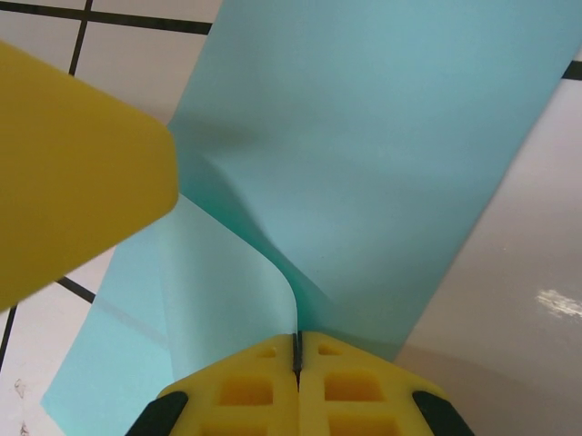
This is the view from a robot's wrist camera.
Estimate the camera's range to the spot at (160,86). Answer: 12.1 cm
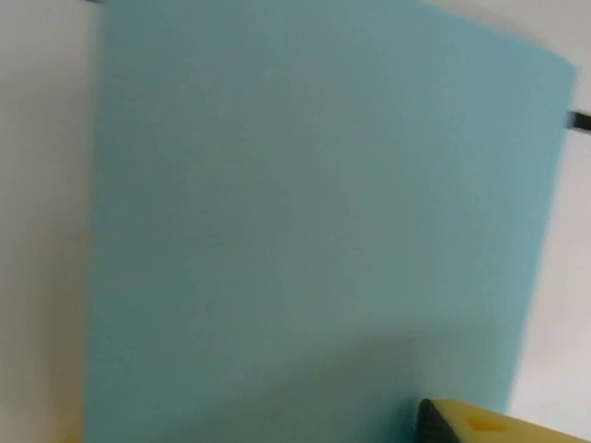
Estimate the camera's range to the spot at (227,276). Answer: 7.4 cm
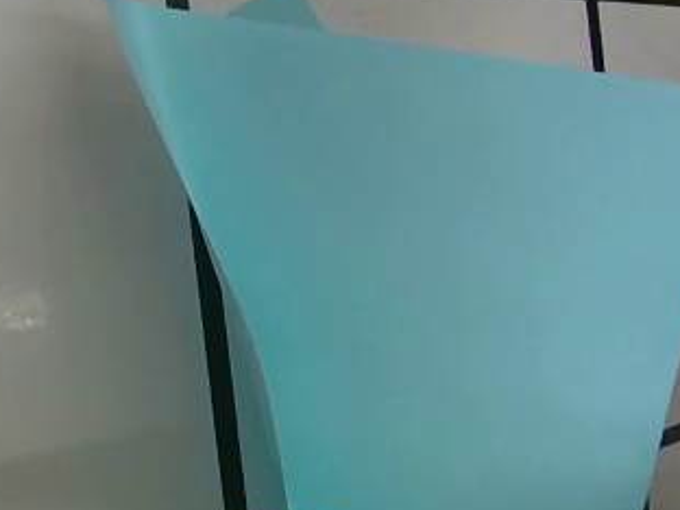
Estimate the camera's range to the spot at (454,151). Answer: 12.3 cm
